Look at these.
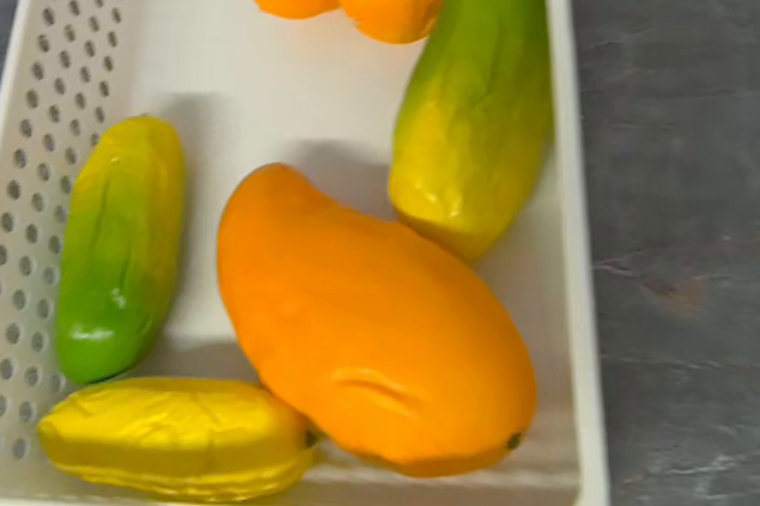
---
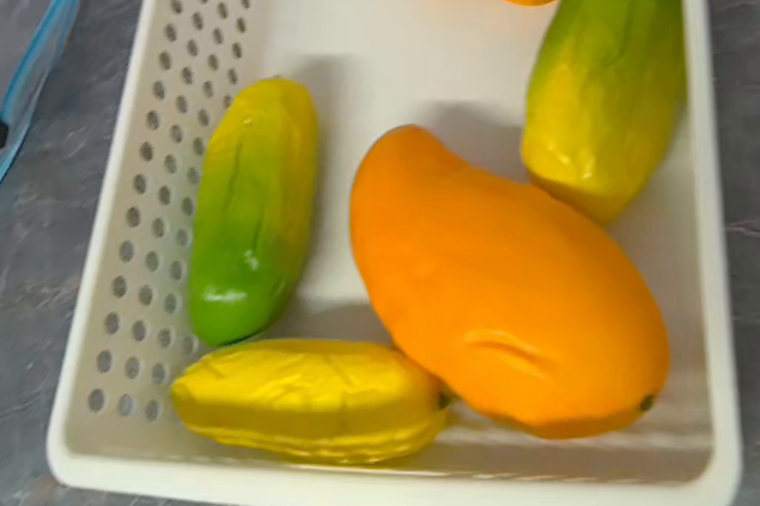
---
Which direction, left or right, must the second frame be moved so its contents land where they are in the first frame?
left
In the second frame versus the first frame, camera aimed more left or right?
left
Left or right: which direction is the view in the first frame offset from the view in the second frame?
right
